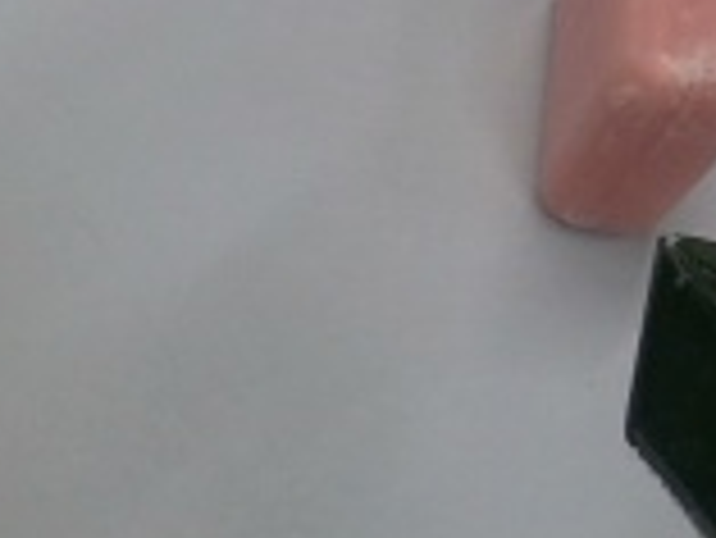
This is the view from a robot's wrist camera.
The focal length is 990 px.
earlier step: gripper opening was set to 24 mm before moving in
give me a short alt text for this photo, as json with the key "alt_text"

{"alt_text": "blurry close-up of a pale grey surface with a pink block at the top right and a dark angular shape below it"}

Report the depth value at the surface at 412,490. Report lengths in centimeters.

19.9 cm

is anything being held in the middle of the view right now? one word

no

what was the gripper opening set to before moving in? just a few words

24 mm

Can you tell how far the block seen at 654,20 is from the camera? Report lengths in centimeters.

19.5 cm

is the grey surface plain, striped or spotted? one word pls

plain

